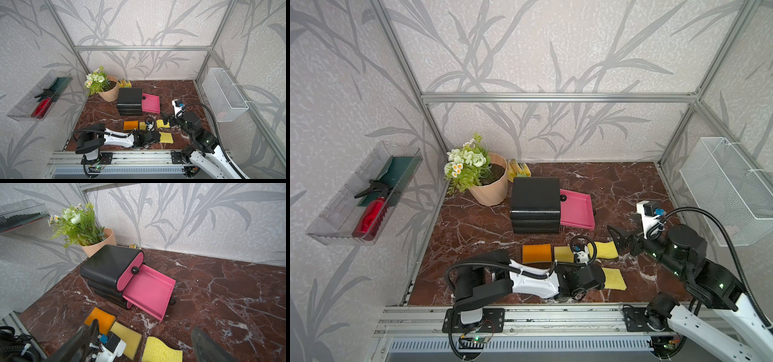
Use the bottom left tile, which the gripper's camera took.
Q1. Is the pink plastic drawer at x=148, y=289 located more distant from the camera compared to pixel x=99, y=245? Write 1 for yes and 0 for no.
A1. 0

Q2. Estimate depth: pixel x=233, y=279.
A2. 17.5 in

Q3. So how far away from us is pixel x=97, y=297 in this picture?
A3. 20.3 in

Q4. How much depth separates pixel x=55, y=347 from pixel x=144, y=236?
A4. 13.6 in

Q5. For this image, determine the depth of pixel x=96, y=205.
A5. 29.5 in

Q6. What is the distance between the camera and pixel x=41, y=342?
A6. 16.1 in

